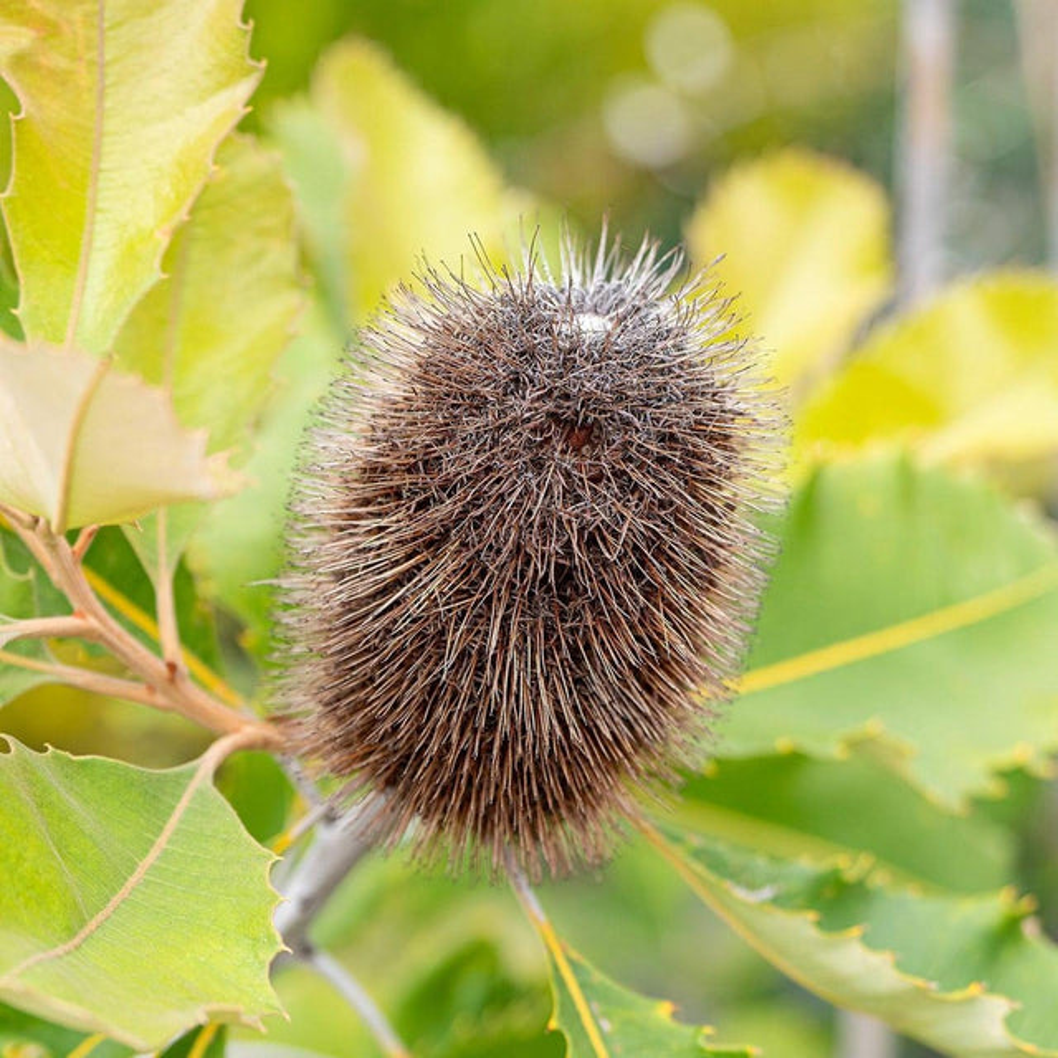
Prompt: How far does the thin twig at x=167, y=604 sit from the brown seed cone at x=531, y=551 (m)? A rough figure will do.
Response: ~0.07 meters

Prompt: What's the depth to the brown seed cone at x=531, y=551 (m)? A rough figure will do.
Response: ~0.28 meters

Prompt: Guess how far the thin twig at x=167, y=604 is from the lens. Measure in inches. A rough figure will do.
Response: ~12 inches

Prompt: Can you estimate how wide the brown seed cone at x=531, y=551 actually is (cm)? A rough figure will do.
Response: ~7 centimeters

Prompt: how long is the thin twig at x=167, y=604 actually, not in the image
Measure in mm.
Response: ~28 millimeters

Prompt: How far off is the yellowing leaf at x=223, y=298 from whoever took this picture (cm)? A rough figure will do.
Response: ~31 centimeters

